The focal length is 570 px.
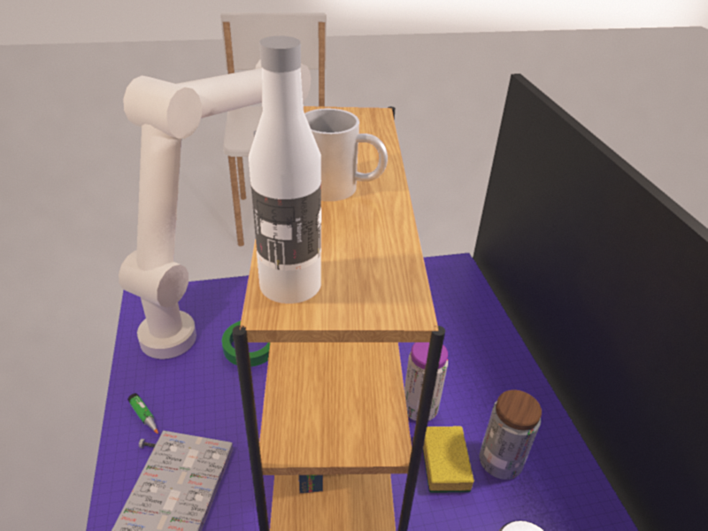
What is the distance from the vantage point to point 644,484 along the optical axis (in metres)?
0.85

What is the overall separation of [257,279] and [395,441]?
0.878 feet

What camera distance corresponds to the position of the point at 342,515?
829 millimetres

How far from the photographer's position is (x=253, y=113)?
244.8 cm

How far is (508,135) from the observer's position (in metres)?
1.15

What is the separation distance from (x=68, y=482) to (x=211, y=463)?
950mm

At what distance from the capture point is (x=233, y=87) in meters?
0.99

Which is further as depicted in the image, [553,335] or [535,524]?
[553,335]

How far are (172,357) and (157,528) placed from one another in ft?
1.11

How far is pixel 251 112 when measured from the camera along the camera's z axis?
2.45 meters

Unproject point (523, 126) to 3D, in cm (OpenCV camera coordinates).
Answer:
(32.4, -26.7, 109.0)

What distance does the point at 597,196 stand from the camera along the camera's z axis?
886 millimetres

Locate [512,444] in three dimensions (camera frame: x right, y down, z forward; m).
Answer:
(0.234, 0.264, 0.839)

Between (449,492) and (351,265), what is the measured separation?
47.9 cm

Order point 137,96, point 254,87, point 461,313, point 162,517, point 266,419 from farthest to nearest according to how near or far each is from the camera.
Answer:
point 461,313 > point 254,87 > point 137,96 > point 162,517 > point 266,419

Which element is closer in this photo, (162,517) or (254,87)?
(162,517)

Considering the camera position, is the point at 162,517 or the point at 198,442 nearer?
the point at 162,517

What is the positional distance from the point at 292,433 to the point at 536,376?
0.57 metres

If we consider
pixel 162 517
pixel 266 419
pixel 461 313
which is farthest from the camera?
pixel 461 313

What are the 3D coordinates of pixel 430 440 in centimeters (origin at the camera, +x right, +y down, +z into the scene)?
(12.3, 28.1, 91.6)

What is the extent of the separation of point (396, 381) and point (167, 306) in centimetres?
46.6

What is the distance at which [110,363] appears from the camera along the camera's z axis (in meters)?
1.93

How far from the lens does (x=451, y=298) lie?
1.24 m
